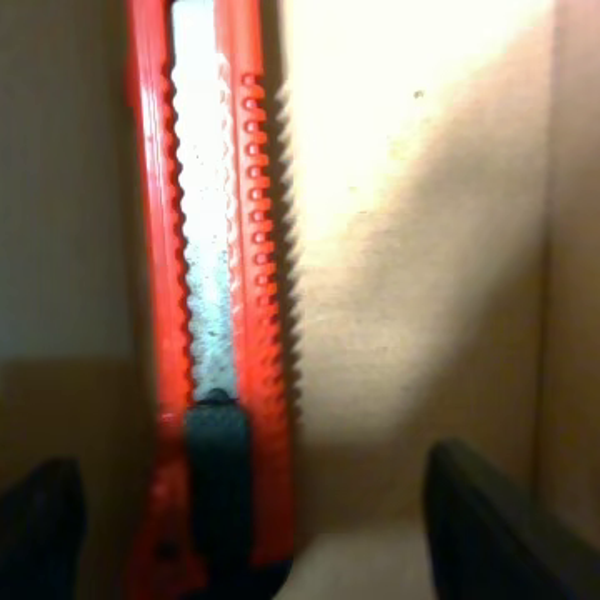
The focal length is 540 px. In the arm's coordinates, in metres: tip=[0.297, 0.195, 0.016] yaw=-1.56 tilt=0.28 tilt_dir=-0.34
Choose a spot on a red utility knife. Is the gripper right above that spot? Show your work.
Red utility knife: pixel (212, 550)
Where the gripper would land: (228, 464)
Gap right in the image: about -0.003 m
Gap up in the image: about -0.019 m
Image right, in the arm's axes = (cos(yaw), sin(yaw)) = (cos(-1.56), sin(-1.56)) = (0.011, -1.000)
Image up, in the arm's axes = (-sin(yaw), cos(yaw)) = (1.000, 0.011)
Move = gap right * image right + gap up * image up = -0.003 * (0.011, -1.000) + (-0.019) * (1.000, 0.011) = (-0.019, 0.003) m
New position = tip + move = (0.297, 0.195) + (-0.019, 0.003) = (0.278, 0.198) m
Length of the move = sqrt((-0.019)^2 + 0.003^2) = 0.019 m
Lined up (within 0.02 m)? 0.019 < 0.02, so yes
